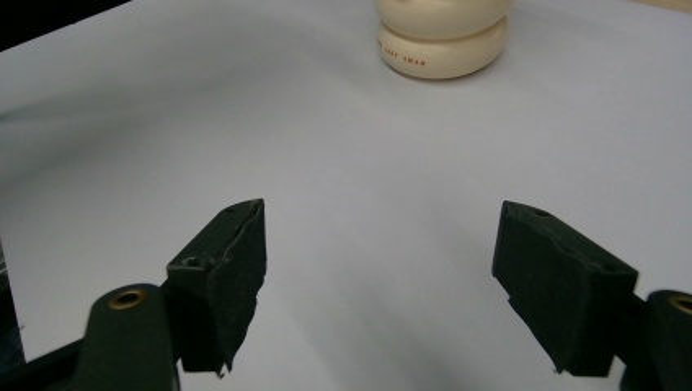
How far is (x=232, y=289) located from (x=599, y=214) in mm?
191

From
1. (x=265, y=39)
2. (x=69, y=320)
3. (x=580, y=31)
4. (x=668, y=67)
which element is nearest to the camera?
(x=69, y=320)

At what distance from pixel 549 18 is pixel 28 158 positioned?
18.04 inches

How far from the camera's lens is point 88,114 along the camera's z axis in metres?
0.321

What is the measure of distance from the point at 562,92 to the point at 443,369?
0.206 metres

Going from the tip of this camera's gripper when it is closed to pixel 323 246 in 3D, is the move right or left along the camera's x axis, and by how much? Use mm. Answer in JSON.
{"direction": "left", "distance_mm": 21}

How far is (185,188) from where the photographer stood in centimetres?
24.4

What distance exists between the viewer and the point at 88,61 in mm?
390

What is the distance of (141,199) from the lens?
24.4cm

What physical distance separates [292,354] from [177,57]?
12.93 inches

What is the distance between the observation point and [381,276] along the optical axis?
0.182m

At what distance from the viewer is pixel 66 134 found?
1.006ft

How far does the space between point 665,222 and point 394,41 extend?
19.9 centimetres

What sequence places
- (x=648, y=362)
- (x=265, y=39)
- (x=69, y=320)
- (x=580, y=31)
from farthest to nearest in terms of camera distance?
(x=265, y=39)
(x=580, y=31)
(x=69, y=320)
(x=648, y=362)

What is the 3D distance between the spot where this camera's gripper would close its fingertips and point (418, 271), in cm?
8.0

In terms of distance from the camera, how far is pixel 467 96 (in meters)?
0.258

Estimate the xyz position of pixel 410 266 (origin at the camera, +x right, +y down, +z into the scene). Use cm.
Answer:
(3.3, 3.7, 18.3)

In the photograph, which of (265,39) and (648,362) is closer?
(648,362)

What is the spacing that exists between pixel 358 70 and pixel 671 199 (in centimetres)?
22.4

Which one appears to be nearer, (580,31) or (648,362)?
(648,362)

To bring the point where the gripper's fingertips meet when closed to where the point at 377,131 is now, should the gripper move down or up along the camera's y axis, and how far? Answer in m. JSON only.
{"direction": "up", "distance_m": 0.052}

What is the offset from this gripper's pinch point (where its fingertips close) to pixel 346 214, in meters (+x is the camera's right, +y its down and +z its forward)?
(-0.008, 0.005, 0.097)

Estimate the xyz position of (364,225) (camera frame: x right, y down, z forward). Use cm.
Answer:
(1.1, 1.7, 20.2)

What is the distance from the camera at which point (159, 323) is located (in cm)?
6.0

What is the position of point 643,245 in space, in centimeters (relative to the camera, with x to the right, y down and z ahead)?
(14.5, 2.4, 17.1)

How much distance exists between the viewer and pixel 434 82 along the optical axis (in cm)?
27.4

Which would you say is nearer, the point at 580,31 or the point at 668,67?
the point at 668,67
